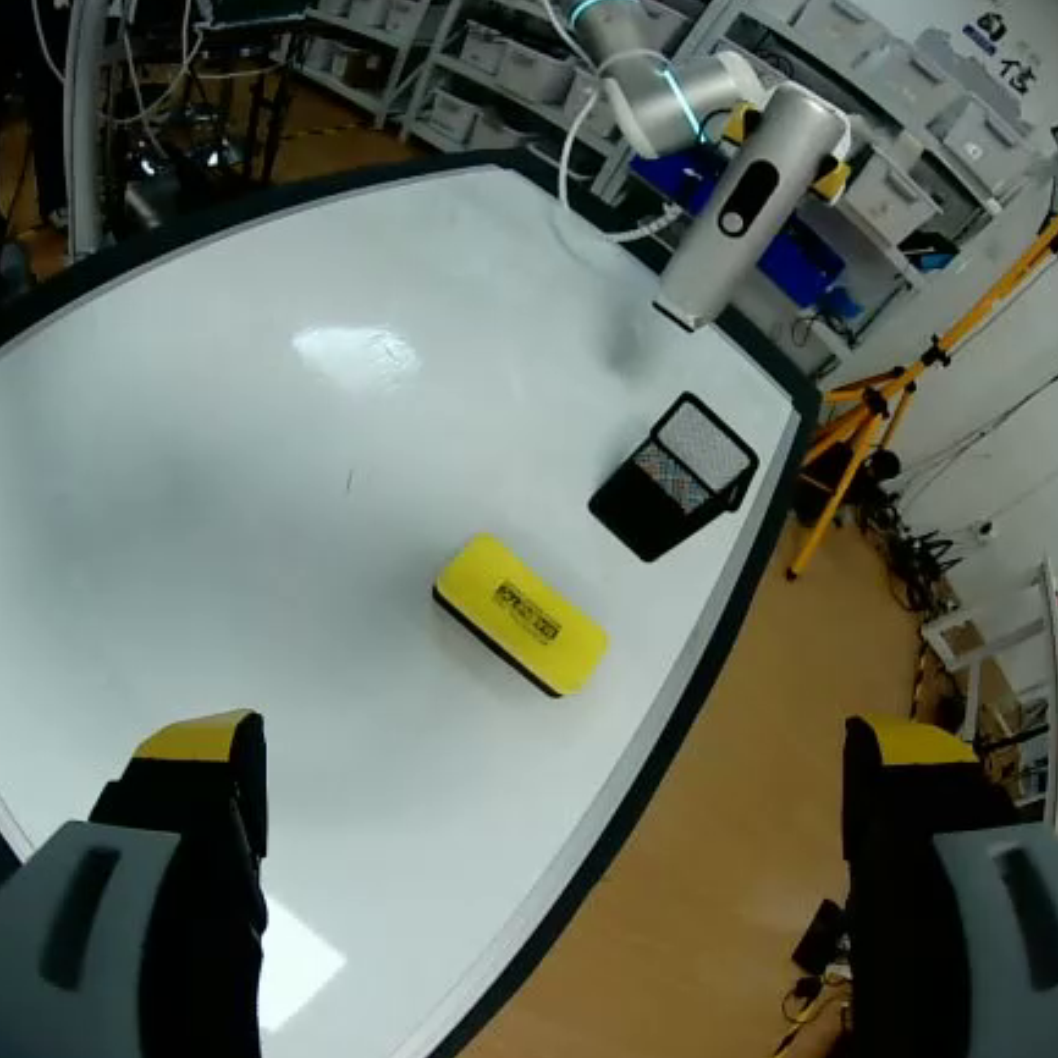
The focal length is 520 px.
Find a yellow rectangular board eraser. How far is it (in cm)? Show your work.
Position in the image: (546, 636)
Opposite edges: (454, 560), (591, 675)
Span in pixels = √((591 − 454)² + (675 − 560)²) = 179 px
Real span ≈ 10.9 cm
Distance = focal length × real span / span in pixels = 520 × 10.9 / 179 = 31.7 cm
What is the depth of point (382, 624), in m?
0.291
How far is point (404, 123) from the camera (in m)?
2.057
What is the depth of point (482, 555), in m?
0.314
